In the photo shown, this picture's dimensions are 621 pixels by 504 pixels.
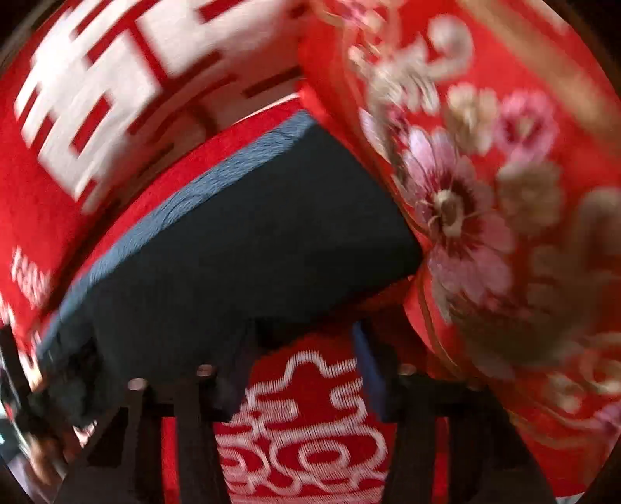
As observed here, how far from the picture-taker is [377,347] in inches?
3.46

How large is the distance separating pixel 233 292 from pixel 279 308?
0.032 meters

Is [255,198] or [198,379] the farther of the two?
[255,198]

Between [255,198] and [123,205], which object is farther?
[123,205]

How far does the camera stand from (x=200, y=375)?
69 millimetres

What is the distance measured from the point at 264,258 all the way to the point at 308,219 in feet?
0.116

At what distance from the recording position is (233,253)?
0.148m

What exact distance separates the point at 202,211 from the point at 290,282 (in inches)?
3.51

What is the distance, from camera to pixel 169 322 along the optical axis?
14.8 cm

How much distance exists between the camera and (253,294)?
0.139 m

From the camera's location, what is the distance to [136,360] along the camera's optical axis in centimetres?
15.1

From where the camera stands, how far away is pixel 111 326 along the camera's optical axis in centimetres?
16.8

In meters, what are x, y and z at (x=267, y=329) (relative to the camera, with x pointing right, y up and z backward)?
(-0.022, -0.038, -0.132)

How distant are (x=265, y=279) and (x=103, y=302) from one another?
193mm

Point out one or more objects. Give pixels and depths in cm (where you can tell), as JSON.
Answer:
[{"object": "pants", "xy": [241, 240], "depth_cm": 14.9}, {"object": "red seat cover", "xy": [307, 438]}]

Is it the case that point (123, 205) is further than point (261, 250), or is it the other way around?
point (123, 205)

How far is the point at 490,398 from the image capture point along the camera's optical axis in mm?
50

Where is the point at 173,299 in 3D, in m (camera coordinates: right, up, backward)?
(-0.095, -0.026, -0.152)
